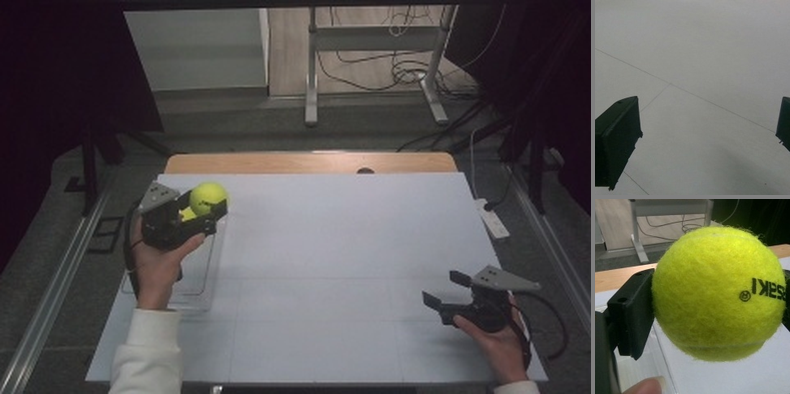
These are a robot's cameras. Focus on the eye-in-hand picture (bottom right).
### The surface at (625,357) is it farther from camera than the surface at (641,277)?
Yes.

### Estimate the camera's range to the surface at (748,377). Roughly is fine. Tell me briefly.
Around 266 mm.

### i need the depth for the ball located at (718,293)
Roughly is fine. Answer in a sentence.
That's 77 mm.

### For the surface at (780,224) and the surface at (627,249), whose distance to the camera is larger? Answer in a sentence.
The surface at (627,249) is further away.

